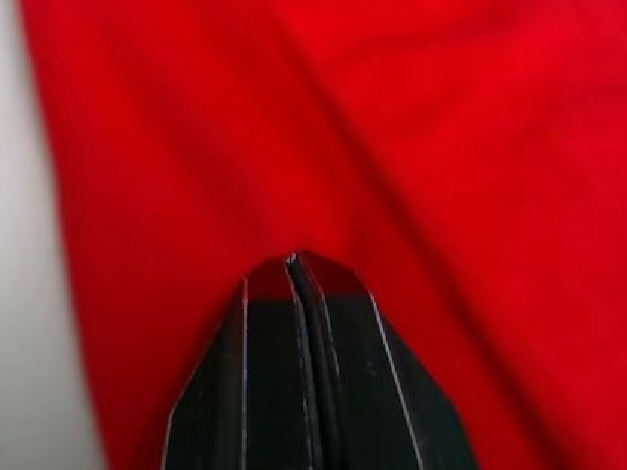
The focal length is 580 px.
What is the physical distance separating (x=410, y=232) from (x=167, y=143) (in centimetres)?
4.6

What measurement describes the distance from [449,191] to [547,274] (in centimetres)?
2.2

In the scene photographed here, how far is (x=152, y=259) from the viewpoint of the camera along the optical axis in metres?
0.091

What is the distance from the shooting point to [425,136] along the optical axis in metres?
0.117

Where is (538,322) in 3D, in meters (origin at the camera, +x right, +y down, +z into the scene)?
(0.037, 0.014, 0.099)

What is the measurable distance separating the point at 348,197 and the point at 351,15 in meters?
0.048

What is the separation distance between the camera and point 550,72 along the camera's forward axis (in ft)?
0.454

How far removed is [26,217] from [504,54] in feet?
0.358

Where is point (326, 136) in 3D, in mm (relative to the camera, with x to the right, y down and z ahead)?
(2, -19, 113)

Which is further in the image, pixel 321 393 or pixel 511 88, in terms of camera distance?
pixel 511 88

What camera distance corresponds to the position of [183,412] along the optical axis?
0.063 meters

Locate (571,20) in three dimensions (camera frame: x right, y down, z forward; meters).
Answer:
(0.067, -0.056, 0.154)

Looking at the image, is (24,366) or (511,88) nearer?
(24,366)

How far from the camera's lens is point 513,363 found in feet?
0.309

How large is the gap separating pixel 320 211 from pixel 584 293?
0.048 m

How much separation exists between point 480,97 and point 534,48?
0.026 metres

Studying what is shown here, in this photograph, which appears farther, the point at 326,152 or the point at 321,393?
the point at 326,152

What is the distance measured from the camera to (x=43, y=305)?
8.5 cm

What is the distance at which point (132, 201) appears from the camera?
3.72 inches

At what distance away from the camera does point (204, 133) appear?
4.02 inches

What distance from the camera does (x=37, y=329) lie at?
0.083 metres
